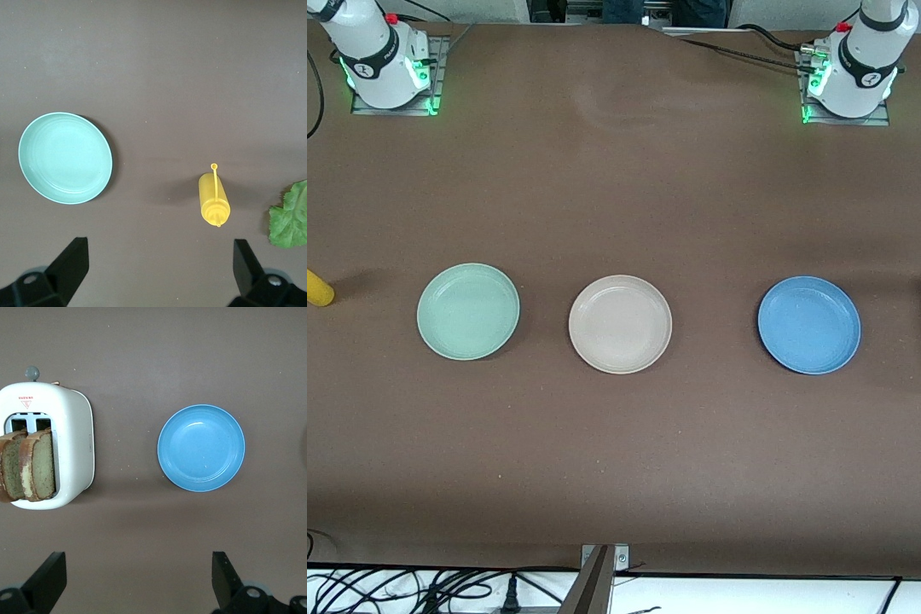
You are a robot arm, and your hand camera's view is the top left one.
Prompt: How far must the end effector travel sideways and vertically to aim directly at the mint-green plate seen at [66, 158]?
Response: 23.0 cm left, then 0.9 cm up

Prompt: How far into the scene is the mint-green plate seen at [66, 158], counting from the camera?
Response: roughly 53.3 cm

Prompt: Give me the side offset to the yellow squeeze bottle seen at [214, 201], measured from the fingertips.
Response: 6.9 cm right

